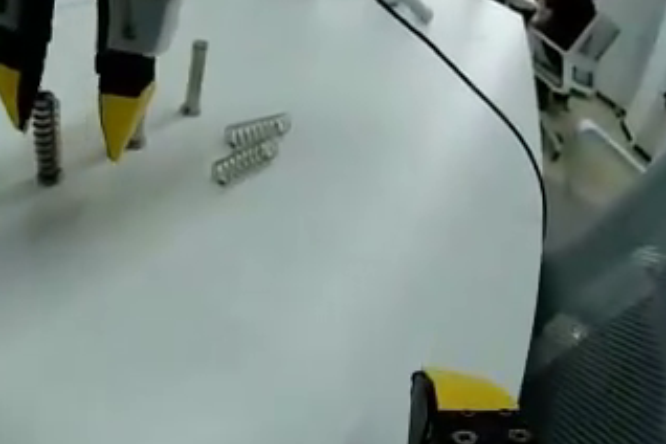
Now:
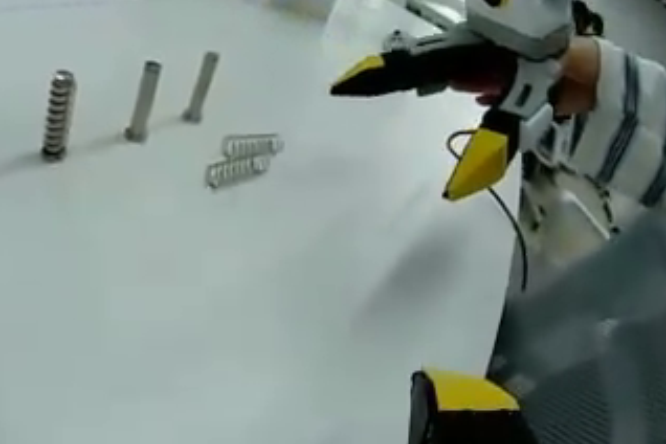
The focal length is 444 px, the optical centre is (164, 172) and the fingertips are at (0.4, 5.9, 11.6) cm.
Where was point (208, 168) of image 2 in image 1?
[214, 164]
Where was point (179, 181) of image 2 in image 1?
[184, 182]
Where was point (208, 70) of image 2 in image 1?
[199, 60]
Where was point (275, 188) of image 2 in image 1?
[287, 173]
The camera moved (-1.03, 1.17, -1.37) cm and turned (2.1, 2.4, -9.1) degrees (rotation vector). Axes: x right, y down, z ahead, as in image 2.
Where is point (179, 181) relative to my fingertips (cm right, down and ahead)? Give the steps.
In image 1: (184, 182)
Lens distortion: small
Without the rotation = (184, 182) rotated by (-2.1, -2.4, 9.1) degrees = (162, 200)
Parallax in y = 200 - 181 = 19 px
Pixels from centre = 200 - 172 = 28 px
Depth = (focal length * move down - pixels from centre * move ahead) / parallax = (444 * 1.17 - 28 * (-1.37)) / 19 = (519.48 - (-38.36)) / 19 = 557.84 / 19 = 29.4 cm
Right of the camera = (x - centre x) * depth / focal length = (179 - 164) * 29.4 / 444 = 1.0 cm
Down from the camera = (y - centre y) * depth / focal length = (181 - 172) * 29.4 / 444 = 0.6 cm
Offset = (right, down, depth) - fingertips = (1.0, 0.6, 29.4) - (0.4, 5.9, 11.6) = (0.6, -5.3, 17.8) cm
Is that point where the fingertips would close? no
